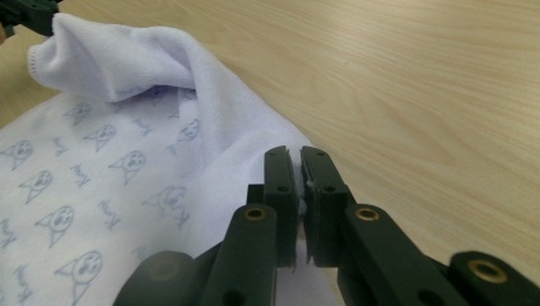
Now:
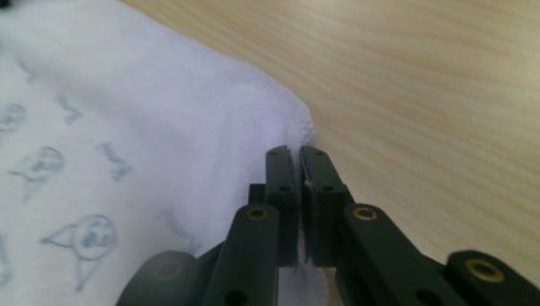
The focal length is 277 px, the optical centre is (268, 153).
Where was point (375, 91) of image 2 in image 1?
[453, 61]
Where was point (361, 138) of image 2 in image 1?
[447, 87]
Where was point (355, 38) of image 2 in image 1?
[434, 32]
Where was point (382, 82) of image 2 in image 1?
[457, 56]
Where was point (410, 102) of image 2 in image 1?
[479, 66]
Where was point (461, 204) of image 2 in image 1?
[522, 117]
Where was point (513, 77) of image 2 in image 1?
out of view
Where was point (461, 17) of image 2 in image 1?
[511, 15]
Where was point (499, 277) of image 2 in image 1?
on the gripper
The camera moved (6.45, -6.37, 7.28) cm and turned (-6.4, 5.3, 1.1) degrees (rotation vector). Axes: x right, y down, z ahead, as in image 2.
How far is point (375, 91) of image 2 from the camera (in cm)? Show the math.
Match in image 1: (453, 61)
Lens distortion: small
Corrected for the turn = (453, 61) rotated by (6.4, -5.3, -1.1) degrees = (423, 28)
Disparity in y = 28 - 91 = -63 px
Pixels from centre = 28 - 153 = -125 px
Depth = (focal length * move down - pixels from centre * move ahead) / disparity = (277 * (-6.37) - (-125) * 7.28) / (-63) = (-1764.49 - (-910)) / (-63) = -854.49 / (-63) = 13.6 cm
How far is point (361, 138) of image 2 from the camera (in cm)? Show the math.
Match in image 1: (447, 87)
Lens distortion: small
Corrected for the turn = (447, 87) rotated by (6.4, -5.3, -1.1) degrees = (416, 55)
Disparity in y = 55 - 138 = -83 px
Pixels from centre = 55 - 153 = -98 px
Depth = (focal length * move down - pixels from centre * move ahead) / disparity = (277 * (-6.37) - (-98) * 7.28) / (-83) = (-1764.49 - (-713.44)) / (-83) = -1051.05 / (-83) = 12.7 cm
